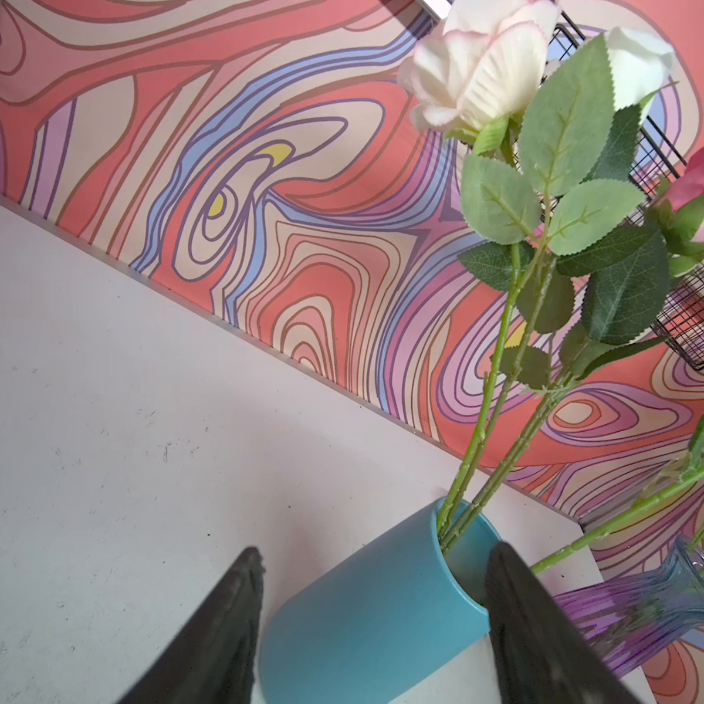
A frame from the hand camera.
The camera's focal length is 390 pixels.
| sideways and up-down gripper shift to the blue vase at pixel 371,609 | Right 0.1 centimeters; down 16.5 centimeters |
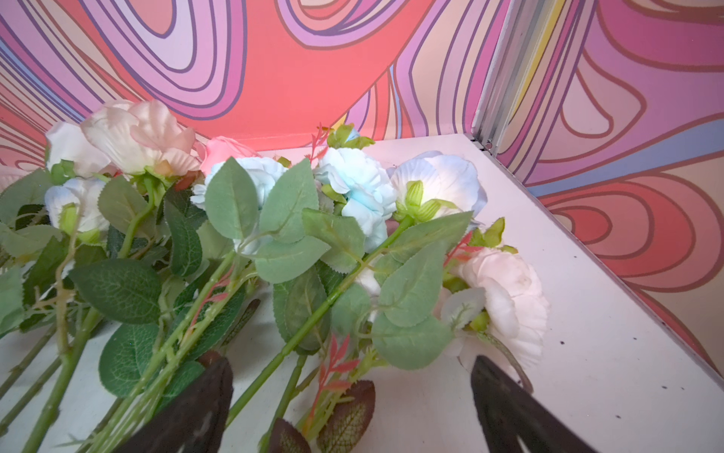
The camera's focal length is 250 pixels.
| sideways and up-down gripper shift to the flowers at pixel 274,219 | Left 4.2 centimeters; up 2.2 centimeters |
